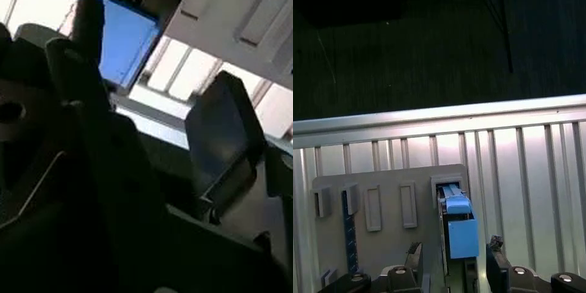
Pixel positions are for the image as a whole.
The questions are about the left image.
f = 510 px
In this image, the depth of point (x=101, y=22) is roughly 13 cm.
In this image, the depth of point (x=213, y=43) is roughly 33 cm.
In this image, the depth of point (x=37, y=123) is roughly 10 cm.
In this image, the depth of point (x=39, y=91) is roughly 10 cm.
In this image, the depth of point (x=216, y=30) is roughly 32 cm.
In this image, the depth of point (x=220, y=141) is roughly 13 cm.
